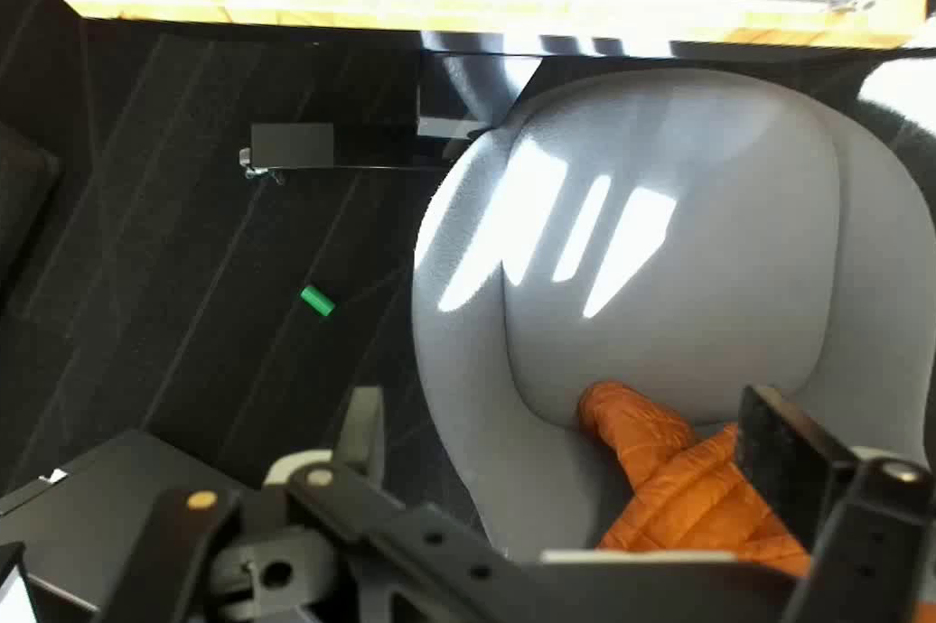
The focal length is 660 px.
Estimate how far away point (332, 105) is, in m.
1.191
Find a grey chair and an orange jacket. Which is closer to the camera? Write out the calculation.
Grey chair: at (697, 233), depth ~ 86.7 cm
Orange jacket: at (688, 478), depth ~ 69.9 cm
Depths: 69.9 < 86.7
Answer: orange jacket
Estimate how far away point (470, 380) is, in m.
0.838
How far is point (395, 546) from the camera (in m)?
0.090
